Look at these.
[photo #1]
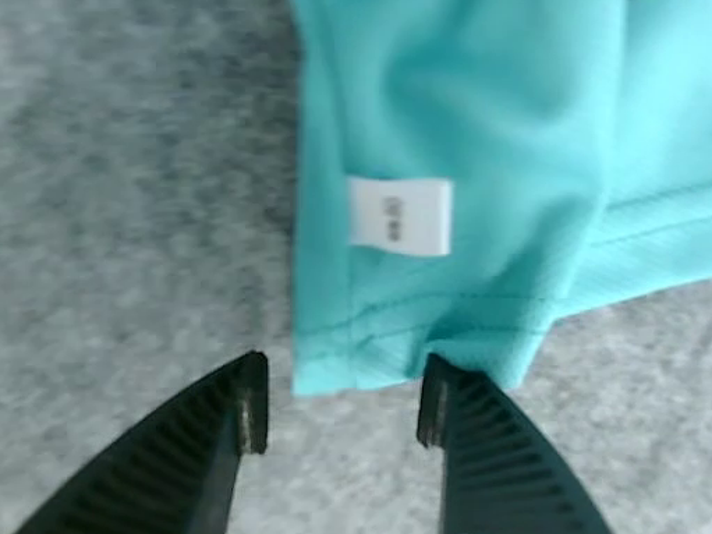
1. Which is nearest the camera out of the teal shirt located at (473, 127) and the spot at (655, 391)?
teal shirt located at (473, 127)
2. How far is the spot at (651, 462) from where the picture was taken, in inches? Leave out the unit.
5.7
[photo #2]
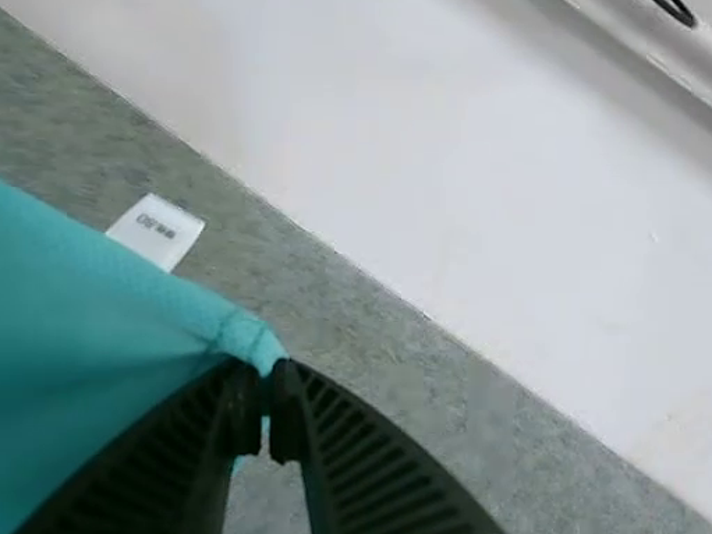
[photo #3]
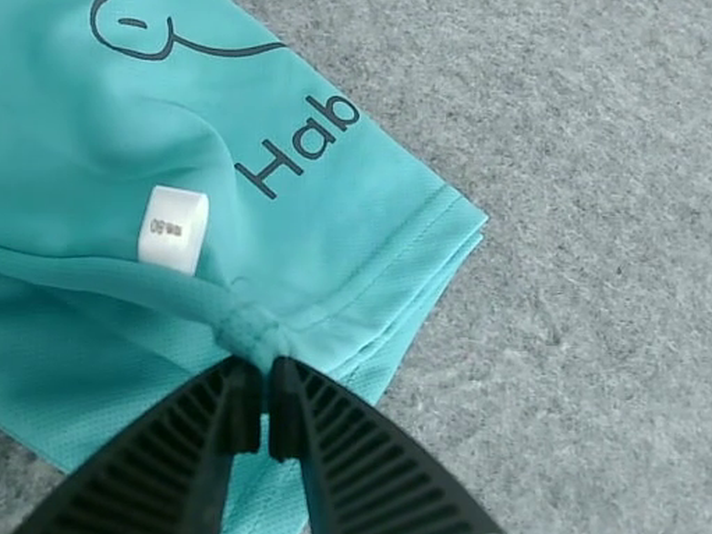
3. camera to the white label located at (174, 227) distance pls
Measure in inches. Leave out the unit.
5.9
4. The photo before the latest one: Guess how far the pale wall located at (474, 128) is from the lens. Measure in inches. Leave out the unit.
16.4
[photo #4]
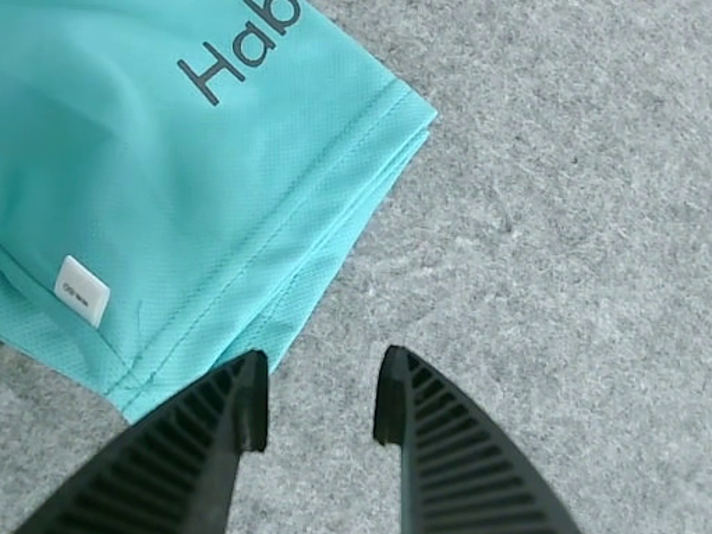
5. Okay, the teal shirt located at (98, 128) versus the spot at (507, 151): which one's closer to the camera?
teal shirt located at (98, 128)
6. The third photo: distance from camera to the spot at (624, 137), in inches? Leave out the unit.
11.4
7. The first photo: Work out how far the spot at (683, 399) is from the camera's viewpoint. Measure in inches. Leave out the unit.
5.6
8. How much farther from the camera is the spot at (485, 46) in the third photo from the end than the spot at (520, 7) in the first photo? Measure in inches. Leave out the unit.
10.7
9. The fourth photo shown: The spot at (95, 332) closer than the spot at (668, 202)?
Yes.
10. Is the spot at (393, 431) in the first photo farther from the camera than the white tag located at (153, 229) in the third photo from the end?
No.
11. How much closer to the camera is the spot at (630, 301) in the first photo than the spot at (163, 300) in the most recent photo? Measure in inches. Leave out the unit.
1.8
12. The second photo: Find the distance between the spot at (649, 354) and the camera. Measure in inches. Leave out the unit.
18.3
